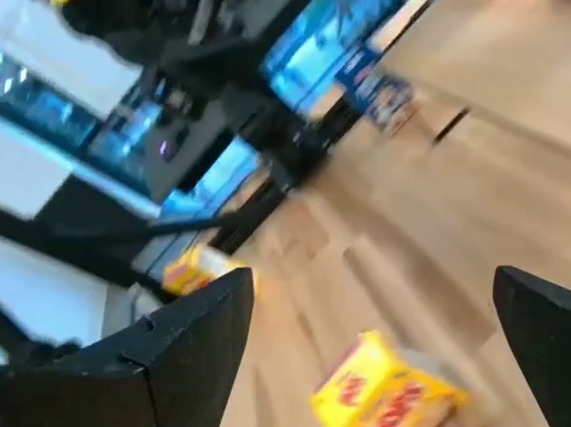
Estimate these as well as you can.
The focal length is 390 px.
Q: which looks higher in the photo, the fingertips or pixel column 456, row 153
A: In the photo, pixel column 456, row 153 appears higher than the fingertips.
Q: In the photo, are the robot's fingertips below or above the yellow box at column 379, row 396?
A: The robot's fingertips appear above the yellow box at column 379, row 396 in the photo.
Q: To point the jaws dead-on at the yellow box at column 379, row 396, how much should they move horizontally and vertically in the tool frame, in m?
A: Shift 0.017 m right and 0.164 m down.
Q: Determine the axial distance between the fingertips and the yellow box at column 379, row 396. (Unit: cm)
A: 12.0 cm more.
